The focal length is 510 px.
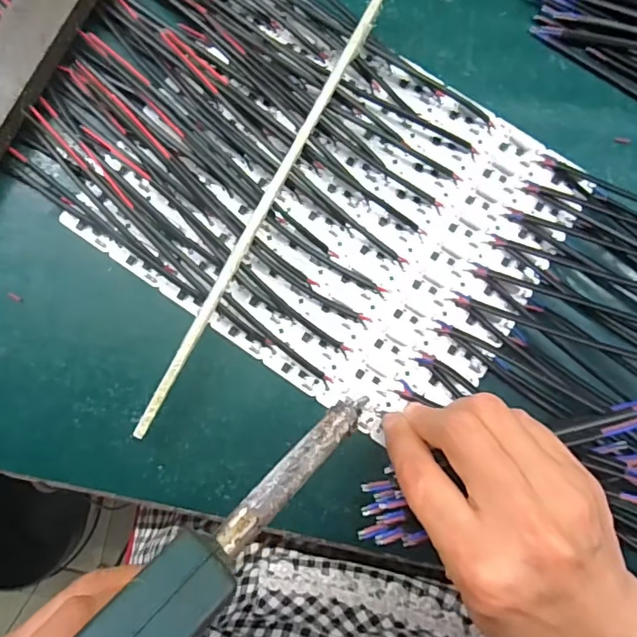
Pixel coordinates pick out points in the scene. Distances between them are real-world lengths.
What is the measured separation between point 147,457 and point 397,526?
13.1cm

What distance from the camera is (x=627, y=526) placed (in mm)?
294

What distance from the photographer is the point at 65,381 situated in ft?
0.886

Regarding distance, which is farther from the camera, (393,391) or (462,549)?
(393,391)

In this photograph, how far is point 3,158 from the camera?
0.267m

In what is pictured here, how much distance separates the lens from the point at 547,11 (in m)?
0.310

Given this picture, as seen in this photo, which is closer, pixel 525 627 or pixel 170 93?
pixel 525 627

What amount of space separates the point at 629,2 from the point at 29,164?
36.5 cm

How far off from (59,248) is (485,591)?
25.6 cm

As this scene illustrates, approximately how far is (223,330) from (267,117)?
0.411ft

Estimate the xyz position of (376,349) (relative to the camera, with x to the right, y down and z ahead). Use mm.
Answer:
(30, 15, 289)

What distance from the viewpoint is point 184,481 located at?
277 mm

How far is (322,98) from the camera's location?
275 millimetres

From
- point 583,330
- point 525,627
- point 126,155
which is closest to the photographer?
point 525,627

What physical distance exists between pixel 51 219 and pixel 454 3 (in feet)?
0.911

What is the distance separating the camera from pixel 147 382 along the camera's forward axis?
0.275 m

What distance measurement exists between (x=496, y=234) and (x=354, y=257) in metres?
0.083

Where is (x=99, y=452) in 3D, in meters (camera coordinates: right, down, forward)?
(-0.118, 0.070, 0.271)

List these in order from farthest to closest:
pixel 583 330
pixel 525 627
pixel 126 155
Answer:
1. pixel 583 330
2. pixel 126 155
3. pixel 525 627

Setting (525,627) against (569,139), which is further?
(569,139)

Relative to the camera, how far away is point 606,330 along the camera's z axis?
302 mm

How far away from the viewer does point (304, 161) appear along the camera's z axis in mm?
291

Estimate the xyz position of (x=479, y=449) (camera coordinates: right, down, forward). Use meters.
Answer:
(0.063, 0.051, 0.221)
